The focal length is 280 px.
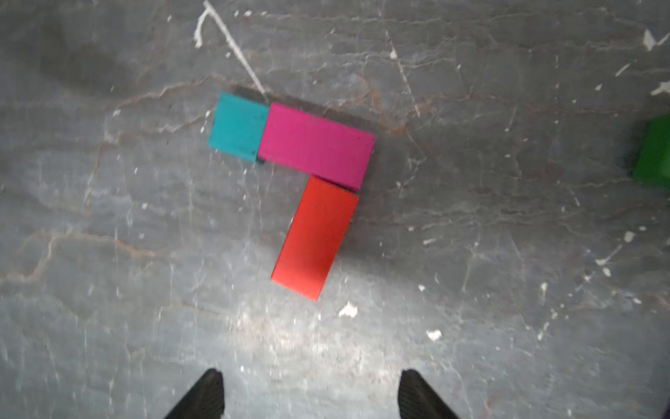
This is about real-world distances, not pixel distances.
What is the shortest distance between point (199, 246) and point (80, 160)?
0.322 ft

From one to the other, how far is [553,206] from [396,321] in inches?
4.20

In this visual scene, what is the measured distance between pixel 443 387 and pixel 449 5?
20.5cm

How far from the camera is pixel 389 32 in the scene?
0.165 m

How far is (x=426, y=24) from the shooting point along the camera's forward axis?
0.538 ft

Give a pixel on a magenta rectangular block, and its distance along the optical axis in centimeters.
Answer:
[315,145], 15.4 centimeters

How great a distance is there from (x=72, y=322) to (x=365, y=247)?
0.680ft

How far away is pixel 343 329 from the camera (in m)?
0.168

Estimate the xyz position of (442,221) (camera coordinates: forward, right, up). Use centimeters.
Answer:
(16.5, 6.2, -0.7)

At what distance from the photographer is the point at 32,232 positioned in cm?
17.8

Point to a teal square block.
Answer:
(238, 127)

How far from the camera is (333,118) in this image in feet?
0.550

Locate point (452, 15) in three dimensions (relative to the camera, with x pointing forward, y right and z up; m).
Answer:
(0.163, 0.065, 0.100)

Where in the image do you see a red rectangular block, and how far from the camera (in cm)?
(315, 237), 15.3 cm

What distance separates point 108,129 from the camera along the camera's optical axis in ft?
0.572

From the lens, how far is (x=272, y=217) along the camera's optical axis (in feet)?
0.557

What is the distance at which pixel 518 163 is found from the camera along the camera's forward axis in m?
0.163
